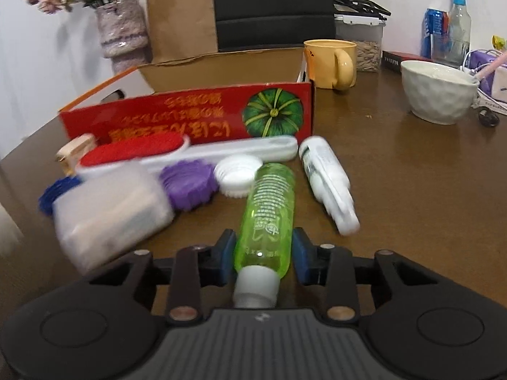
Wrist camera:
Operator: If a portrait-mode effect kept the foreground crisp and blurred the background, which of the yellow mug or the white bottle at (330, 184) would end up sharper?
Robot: The white bottle.
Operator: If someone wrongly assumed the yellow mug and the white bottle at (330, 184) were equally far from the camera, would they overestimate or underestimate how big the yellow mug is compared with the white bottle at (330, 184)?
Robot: Underestimate.
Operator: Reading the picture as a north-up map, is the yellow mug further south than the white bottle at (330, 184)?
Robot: No.
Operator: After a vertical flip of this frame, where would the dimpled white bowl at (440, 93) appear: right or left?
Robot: Right.
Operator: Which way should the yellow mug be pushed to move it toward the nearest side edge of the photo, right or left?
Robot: Right.
